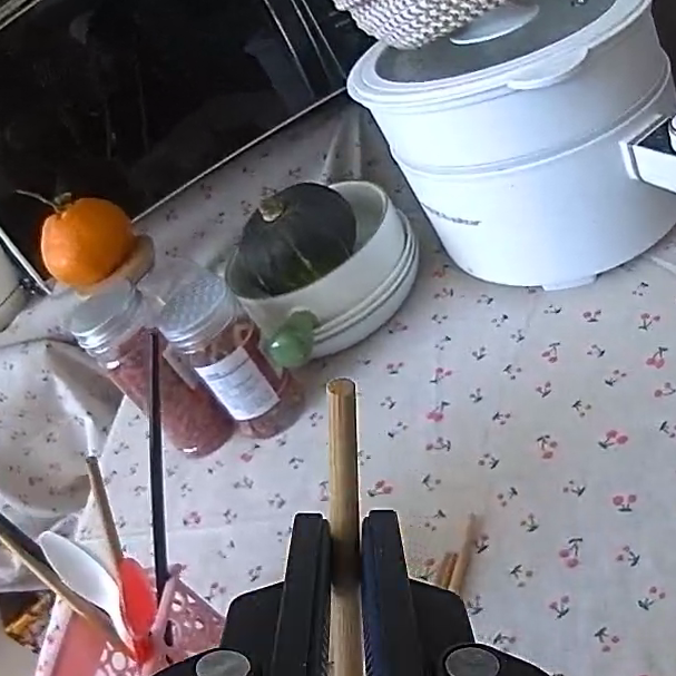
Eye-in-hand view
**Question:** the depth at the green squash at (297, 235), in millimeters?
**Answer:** 528 millimeters

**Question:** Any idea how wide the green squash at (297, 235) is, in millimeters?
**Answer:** 103 millimeters

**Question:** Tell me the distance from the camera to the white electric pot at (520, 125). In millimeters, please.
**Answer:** 393 millimeters

